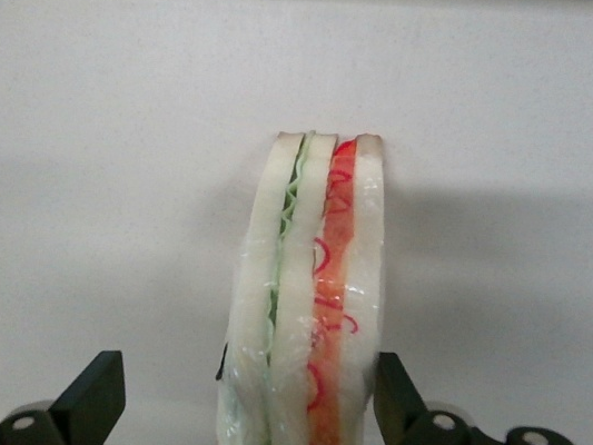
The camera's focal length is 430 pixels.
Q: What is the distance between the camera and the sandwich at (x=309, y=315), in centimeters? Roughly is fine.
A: about 13cm
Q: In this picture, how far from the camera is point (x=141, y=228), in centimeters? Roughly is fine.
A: about 21cm
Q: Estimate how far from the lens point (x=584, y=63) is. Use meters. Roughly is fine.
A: about 0.18m
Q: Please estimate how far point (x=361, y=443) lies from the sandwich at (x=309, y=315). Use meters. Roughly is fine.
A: about 0.05m
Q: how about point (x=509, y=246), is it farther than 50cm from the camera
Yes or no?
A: no
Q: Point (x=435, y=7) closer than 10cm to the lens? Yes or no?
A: no
